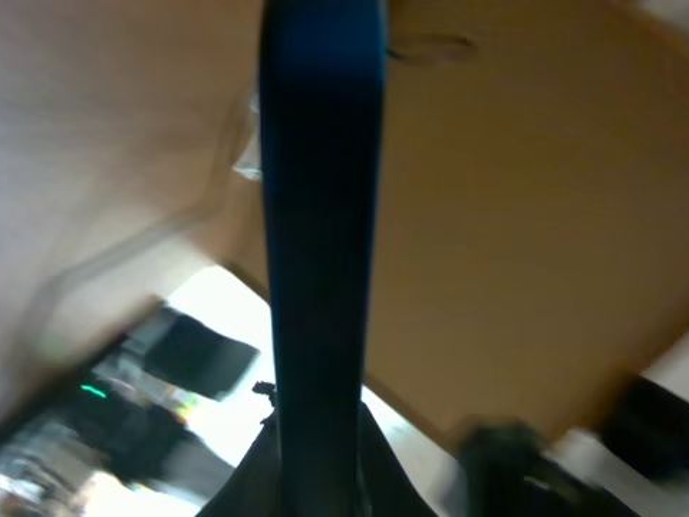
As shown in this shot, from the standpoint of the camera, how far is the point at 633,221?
865 millimetres

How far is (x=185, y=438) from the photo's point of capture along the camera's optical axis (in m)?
0.527

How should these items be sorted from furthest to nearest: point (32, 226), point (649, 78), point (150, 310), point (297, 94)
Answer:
point (649, 78) → point (150, 310) → point (32, 226) → point (297, 94)

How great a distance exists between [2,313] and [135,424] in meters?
0.256

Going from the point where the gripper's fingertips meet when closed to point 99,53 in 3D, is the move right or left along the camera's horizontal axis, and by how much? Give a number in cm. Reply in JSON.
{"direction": "left", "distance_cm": 12.6}

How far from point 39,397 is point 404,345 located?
0.666 meters

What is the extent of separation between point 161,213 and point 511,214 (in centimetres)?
66.3

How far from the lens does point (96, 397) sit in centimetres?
53.0

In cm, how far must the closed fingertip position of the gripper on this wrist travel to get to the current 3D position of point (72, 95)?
23.9

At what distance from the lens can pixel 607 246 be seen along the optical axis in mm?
881

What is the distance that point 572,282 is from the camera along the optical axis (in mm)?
905

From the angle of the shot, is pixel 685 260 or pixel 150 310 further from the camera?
pixel 685 260

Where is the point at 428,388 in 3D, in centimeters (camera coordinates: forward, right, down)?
(99.4, 17.7, 27.6)

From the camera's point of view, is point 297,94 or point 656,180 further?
point 656,180

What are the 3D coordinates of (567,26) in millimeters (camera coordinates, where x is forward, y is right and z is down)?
(818, 388, -404)

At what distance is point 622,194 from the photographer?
859mm

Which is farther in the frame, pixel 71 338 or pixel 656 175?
pixel 656 175

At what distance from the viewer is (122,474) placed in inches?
20.36

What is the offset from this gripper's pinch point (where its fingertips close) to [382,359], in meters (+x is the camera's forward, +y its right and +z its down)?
(0.896, 0.084, 0.180)

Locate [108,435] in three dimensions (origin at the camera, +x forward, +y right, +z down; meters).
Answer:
(0.524, -0.272, 0.204)

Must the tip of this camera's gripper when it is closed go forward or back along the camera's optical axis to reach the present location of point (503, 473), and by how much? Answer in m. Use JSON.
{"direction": "forward", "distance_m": 0.151}

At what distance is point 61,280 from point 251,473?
0.376 meters

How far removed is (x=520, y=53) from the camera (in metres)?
0.838

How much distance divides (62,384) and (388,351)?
62.3cm

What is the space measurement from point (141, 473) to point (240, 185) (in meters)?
0.398

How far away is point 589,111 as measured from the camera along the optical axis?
0.842 meters

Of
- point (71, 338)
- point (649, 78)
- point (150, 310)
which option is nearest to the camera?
point (71, 338)
